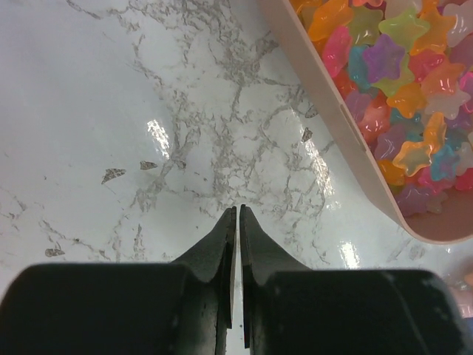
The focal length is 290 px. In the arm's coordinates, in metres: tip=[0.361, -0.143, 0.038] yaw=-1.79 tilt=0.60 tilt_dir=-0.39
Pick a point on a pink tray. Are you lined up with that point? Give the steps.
Pink tray: at (451, 225)
Spot straight below the gripper: (233, 196)
Gap right in the picture ≈ 0.121 m
Gap up in the picture ≈ -0.012 m
Picture right, in the arm's axes = (cos(yaw), sin(yaw)) = (cos(-1.79), sin(-1.79)) = (-0.217, -0.976)
Picture up, in the arm's axes = (-sin(yaw), cos(yaw)) = (0.976, -0.217)
Move = gap right × picture right + gap up × picture up = 0.121 × (-0.217, -0.976) + (-0.012) × (0.976, -0.217) = (-0.038, -0.115) m
Goal = tip + move = (0.361, -0.143) + (-0.038, -0.115) = (0.323, -0.258) m
Distance to move = √((-0.038)² + (-0.115)²) = 0.121 m
Lined up (within 0.02 m)? 0.121 ≥ 0.02, so no
